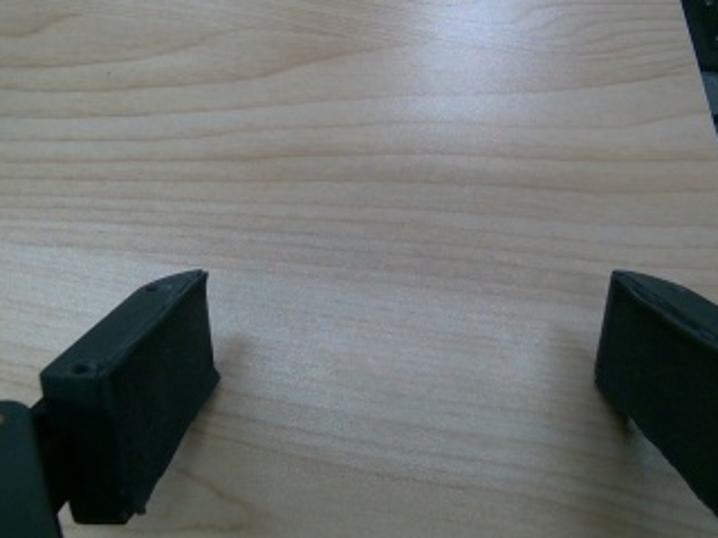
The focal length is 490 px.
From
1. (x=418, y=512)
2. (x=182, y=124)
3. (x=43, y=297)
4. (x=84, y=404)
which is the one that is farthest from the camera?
(x=182, y=124)

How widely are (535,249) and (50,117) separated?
13.9cm

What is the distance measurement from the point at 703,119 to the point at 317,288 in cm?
12.2

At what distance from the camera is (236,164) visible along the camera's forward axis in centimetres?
13.2

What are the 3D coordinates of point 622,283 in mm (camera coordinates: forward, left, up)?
(84, -46, -3)

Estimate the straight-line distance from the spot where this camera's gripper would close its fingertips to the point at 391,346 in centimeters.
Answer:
1.0

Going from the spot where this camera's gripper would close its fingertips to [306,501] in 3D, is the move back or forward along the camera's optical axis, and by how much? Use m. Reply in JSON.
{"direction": "back", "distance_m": 0.019}

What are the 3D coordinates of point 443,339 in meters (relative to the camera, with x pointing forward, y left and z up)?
(0.108, -0.019, -0.016)

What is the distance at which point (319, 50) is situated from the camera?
154 mm

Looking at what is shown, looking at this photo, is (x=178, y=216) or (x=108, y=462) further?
(x=178, y=216)

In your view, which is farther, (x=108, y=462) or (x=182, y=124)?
(x=182, y=124)

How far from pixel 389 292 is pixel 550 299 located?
38 millimetres

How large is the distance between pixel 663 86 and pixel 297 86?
0.11 metres

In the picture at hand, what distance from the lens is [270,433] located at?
9.9cm

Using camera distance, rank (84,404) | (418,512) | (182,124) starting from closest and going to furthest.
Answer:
(84,404)
(418,512)
(182,124)

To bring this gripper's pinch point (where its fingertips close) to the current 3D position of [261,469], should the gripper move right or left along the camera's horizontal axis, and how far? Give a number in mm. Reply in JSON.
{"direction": "left", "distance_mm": 29}

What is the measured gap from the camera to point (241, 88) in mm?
146

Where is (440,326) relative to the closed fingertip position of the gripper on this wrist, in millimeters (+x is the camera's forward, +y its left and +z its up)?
(-2, -8, -4)

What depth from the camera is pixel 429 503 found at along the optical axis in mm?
93

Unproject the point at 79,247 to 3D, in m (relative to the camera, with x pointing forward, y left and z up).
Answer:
(0.120, 0.069, 0.005)

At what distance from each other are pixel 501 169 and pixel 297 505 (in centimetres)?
9.6

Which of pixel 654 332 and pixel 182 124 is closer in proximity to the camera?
pixel 654 332

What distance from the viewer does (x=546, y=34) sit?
0.16 m

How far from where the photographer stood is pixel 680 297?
7.8 cm

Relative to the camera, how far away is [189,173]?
13.0 centimetres

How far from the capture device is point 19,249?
4.71 inches
